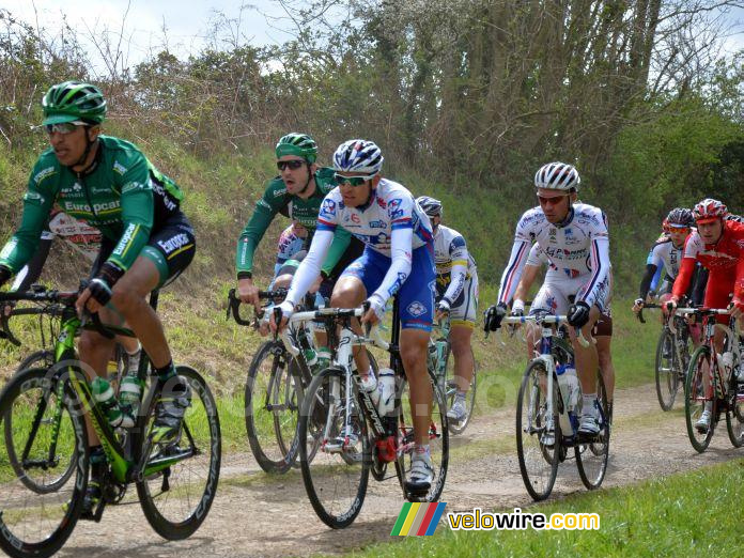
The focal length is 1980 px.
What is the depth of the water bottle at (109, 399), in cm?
1008.2
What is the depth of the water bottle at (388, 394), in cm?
1276.6
